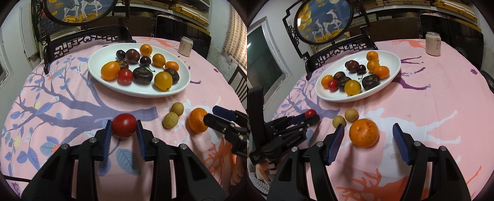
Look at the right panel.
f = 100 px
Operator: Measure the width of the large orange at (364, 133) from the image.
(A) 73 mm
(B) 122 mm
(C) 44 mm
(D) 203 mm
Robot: C
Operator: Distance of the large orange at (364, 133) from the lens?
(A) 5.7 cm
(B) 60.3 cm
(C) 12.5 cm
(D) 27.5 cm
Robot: C
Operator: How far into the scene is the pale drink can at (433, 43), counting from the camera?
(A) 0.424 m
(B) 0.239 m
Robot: B
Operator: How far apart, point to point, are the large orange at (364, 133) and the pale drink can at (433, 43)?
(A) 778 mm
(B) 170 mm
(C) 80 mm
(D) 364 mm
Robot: D
